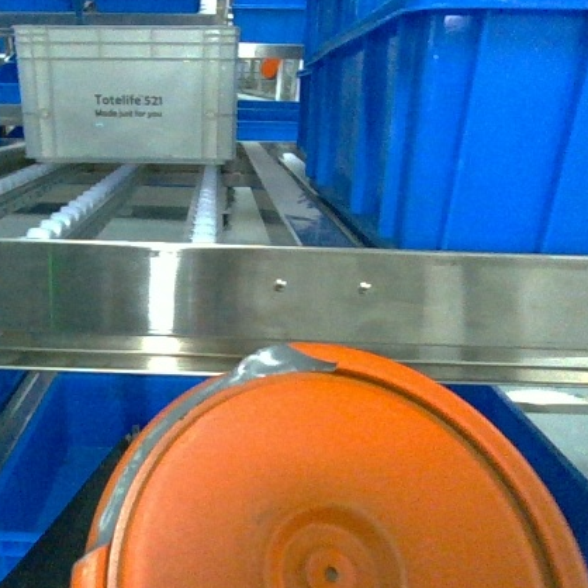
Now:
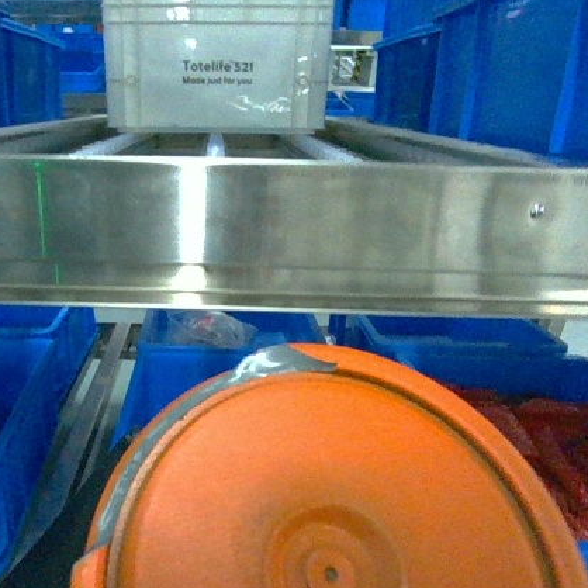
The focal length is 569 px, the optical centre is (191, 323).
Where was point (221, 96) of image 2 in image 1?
[133, 128]
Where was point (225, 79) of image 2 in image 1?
[136, 112]
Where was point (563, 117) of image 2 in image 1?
[360, 181]
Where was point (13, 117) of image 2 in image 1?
out of view
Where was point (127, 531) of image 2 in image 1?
moved
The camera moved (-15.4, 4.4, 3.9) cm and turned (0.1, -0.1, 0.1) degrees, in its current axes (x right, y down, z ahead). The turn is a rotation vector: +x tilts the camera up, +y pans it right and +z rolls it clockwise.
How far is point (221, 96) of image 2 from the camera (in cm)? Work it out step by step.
In image 1: (133, 128)
Lens distortion: small
With the camera's turn undone = (133, 128) rotated by (-0.1, 0.1, -0.1) degrees = (134, 129)
Parallax in x = 134 - 221 = -87 px
Pixels from centre = 134 - 191 = -57 px
Depth = (focal length · move right - pixels from centre · move ahead) / parallax = (569 · (-15.4) - (-57) · 3.9) / (-87) = (-8762.6 - (-222.3)) / (-87) = -8540.3 / (-87) = 98.2 cm
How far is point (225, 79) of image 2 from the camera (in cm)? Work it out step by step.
In image 1: (136, 112)
Lens distortion: small
With the camera's turn undone = (136, 112) rotated by (-0.1, 0.1, -0.1) degrees = (137, 113)
Parallax in x = 137 - 225 = -88 px
Pixels from centre = 137 - 191 = -54 px
Depth = (focal length · move right - pixels from centre · move ahead) / parallax = (569 · (-15.4) - (-54) · 3.9) / (-88) = (-8762.6 - (-210.6)) / (-88) = -8552 / (-88) = 97.2 cm
